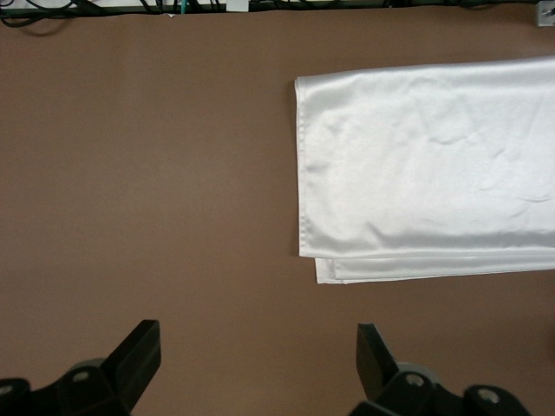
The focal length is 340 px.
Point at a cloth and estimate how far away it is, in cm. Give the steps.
Location: (427, 160)
Edge pixels: (421, 65), (434, 276)
Span in pixels = √((434 - 421)² + (276 - 65)²) = 211 px
Physical span ≈ 35.9 cm
Depth = focal length · physical span / span in pixels = 340 · 35.9 / 211 = 57.8 cm
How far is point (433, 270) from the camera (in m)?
0.58
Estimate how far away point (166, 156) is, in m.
0.59
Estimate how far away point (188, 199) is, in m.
0.60
